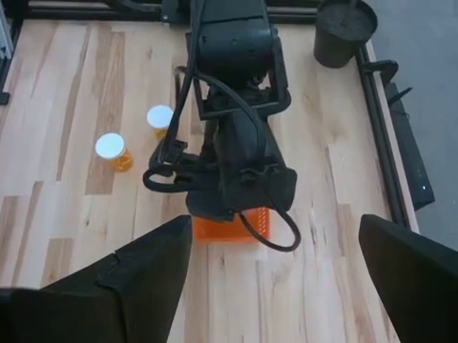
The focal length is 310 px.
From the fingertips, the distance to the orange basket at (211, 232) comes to 42.0 centimeters.
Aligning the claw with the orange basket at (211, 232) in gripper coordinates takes 7.1 centimeters to the left and 21.7 centimeters down.
